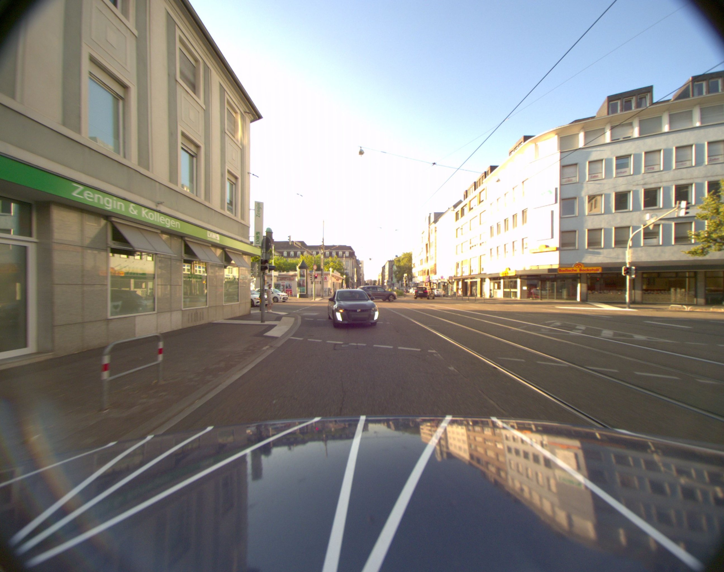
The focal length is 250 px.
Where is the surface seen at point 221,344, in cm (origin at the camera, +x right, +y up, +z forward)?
(-410, -161, 736)

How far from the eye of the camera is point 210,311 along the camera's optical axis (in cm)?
1056

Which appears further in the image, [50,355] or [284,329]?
[284,329]

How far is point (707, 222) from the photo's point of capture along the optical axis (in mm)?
17915

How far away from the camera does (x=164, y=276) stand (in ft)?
26.8

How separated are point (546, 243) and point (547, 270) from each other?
344 cm

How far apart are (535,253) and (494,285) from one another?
28.9ft

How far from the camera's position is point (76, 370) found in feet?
16.5

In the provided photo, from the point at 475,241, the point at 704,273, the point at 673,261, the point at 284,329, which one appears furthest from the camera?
the point at 475,241

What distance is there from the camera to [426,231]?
70092 mm

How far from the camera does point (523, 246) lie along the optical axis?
2730cm

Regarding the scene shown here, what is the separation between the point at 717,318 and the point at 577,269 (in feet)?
29.6

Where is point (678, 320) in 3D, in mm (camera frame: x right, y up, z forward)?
(15191, -1542, 12280)

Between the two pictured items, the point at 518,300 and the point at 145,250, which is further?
the point at 518,300

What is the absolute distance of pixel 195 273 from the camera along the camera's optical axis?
1027 cm

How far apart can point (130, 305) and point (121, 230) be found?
215 cm

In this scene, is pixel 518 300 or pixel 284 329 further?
pixel 518 300

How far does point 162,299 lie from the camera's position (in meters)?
8.12

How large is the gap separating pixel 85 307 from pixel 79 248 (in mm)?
1336

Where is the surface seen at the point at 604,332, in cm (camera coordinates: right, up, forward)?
(854, -154, 902)

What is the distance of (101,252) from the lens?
6.21 metres

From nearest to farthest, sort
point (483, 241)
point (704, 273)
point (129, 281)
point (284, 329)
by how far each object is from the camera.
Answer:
point (129, 281)
point (284, 329)
point (704, 273)
point (483, 241)

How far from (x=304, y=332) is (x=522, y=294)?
2683cm
